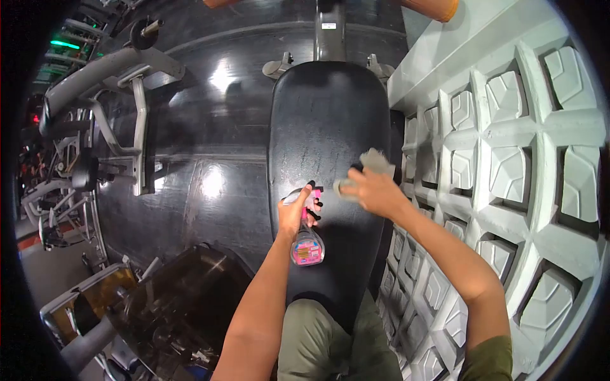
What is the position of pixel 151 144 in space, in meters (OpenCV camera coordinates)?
(-1.141, -0.332, 0.992)

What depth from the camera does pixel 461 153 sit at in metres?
0.458

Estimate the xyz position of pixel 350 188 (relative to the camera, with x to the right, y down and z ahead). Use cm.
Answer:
(7.6, -0.8, 41.0)

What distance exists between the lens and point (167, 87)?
946 millimetres

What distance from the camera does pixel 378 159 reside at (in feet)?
1.414

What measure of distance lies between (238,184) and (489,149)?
108.2cm

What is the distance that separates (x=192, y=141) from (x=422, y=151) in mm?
1225

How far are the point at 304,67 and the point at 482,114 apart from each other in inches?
18.88

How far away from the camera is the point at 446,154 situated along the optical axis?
0.539 metres

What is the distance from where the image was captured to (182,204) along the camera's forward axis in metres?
1.045

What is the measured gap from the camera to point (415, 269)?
2.306ft

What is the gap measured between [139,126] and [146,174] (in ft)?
1.165

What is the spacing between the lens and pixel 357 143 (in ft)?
1.445

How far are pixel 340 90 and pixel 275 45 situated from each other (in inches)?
33.07

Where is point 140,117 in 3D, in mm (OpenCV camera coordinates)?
(-1205, -523, 883)

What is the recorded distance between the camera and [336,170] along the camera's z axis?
456 millimetres

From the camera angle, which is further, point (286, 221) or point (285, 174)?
point (285, 174)

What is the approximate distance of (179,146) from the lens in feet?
3.281

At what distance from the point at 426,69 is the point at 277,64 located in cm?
74.4
